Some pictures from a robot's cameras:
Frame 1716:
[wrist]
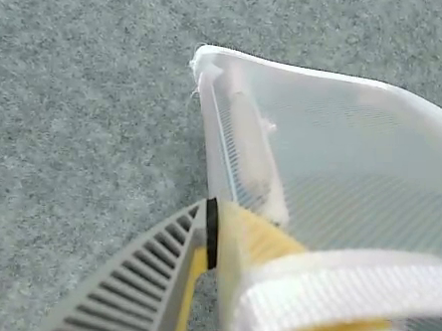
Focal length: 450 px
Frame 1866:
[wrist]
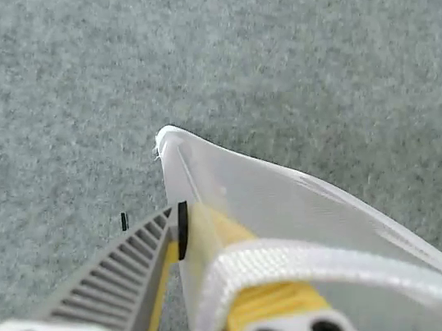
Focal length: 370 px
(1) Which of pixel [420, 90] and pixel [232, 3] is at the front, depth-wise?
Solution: pixel [232, 3]
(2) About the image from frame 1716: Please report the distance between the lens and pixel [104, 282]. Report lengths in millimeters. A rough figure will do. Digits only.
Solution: 96
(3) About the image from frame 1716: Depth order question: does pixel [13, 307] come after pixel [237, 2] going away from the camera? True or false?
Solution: false
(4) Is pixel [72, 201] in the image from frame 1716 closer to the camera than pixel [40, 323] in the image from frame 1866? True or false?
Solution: false
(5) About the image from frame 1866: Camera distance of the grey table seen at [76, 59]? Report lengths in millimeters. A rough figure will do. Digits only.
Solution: 240
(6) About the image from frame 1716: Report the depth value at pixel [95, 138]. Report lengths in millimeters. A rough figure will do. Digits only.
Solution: 290
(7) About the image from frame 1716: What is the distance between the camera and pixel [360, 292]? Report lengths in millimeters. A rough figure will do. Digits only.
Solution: 90
